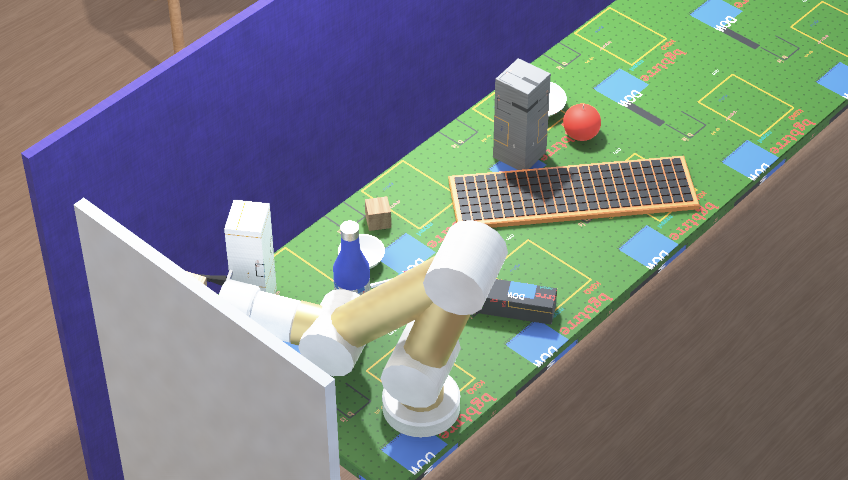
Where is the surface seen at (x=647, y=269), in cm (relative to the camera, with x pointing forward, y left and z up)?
(335.5, -38.7, -5.1)

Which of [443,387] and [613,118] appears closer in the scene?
[443,387]

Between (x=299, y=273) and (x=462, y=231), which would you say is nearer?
(x=462, y=231)

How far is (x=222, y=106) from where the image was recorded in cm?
360.7

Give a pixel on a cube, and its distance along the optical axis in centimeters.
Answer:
(378, 213), 339.7 centimeters

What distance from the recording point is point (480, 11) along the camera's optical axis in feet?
13.553

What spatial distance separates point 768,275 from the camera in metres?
4.384

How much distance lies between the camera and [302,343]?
3097 millimetres

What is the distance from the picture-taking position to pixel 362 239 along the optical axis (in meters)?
3.382

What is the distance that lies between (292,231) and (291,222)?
2.7 cm

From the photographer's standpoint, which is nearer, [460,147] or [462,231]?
[462,231]

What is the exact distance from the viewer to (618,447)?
4039 millimetres

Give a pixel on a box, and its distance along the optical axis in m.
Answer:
(521, 115), 3.434 m

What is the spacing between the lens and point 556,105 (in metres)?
3.645

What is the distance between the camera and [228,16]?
5.039m

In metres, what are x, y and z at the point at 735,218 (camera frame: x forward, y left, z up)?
(4.512, -0.725, 0.050)

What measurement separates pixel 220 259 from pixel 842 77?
1263 mm

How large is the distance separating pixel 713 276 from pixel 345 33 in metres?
1.113

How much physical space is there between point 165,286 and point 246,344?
0.566 ft
